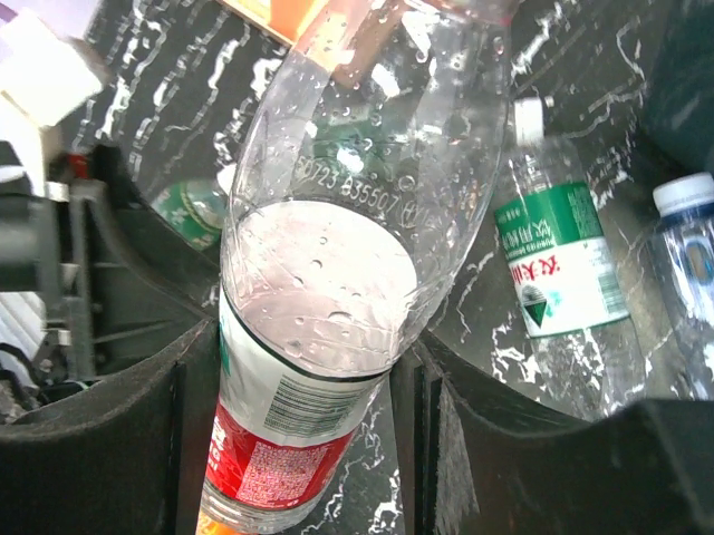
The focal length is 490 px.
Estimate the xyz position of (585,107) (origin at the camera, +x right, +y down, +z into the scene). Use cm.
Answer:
(16.6, -11.7, 36.0)

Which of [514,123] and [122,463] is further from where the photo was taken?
[514,123]

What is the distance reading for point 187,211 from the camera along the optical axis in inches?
16.26

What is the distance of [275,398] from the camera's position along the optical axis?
0.385 feet

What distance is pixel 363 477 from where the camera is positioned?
409mm

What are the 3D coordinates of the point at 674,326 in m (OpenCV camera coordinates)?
(0.214, 0.040, 0.333)

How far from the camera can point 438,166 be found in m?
0.089

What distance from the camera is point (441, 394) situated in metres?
0.087

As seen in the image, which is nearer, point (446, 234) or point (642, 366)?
point (446, 234)

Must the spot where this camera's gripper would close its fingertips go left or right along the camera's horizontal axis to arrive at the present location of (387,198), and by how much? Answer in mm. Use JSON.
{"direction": "right", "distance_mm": 21}

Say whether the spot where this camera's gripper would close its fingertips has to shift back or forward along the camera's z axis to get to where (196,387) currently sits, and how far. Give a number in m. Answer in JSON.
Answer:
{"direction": "back", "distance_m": 0.044}

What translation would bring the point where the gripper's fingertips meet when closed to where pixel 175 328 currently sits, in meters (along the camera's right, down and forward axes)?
(-0.084, 0.015, 0.110)

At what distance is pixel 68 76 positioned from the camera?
22.2cm

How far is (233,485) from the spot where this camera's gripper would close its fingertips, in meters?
0.061

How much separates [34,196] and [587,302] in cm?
31.2

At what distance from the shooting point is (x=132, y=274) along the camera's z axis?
0.776 feet

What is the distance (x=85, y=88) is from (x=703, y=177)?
350mm

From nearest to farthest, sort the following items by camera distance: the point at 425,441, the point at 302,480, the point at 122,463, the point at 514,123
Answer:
the point at 122,463 → the point at 425,441 → the point at 302,480 → the point at 514,123

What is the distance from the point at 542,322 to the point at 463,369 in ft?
0.764

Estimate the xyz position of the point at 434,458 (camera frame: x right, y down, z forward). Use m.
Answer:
(0.013, 0.033, 0.084)

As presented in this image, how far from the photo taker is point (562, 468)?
0.046 metres

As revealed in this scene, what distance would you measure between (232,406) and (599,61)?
14.24 inches

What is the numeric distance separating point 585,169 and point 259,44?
0.316 meters

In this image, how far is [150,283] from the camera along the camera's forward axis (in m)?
0.240

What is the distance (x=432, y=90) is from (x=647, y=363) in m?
0.332

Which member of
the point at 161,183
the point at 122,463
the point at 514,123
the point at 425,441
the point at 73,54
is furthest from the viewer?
the point at 161,183

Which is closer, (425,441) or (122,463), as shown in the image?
(122,463)
